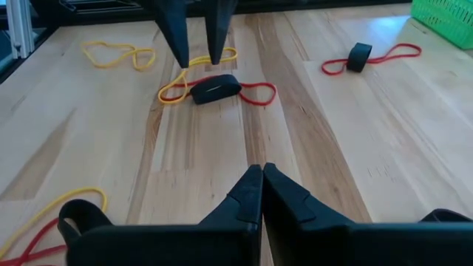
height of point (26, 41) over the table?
around 0.018 metres
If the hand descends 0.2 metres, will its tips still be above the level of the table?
no
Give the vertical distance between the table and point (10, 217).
around 0.000 metres
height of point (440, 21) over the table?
around 0.019 metres
